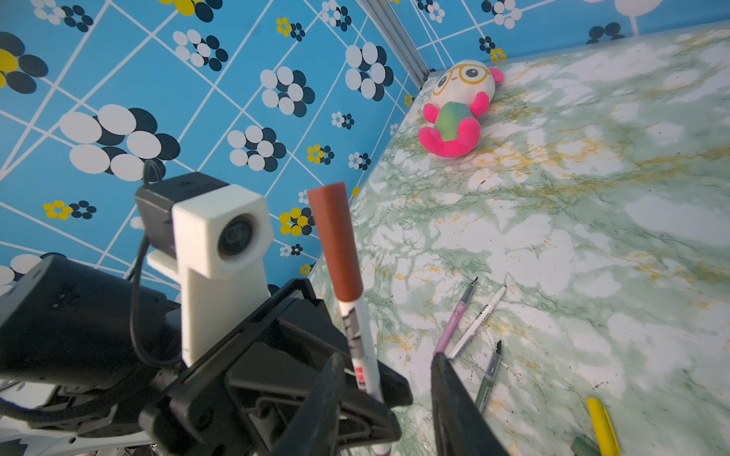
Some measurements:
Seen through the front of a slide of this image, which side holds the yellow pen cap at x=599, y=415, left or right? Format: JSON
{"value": "right"}
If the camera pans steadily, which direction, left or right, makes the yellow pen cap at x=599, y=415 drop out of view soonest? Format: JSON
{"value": "left"}
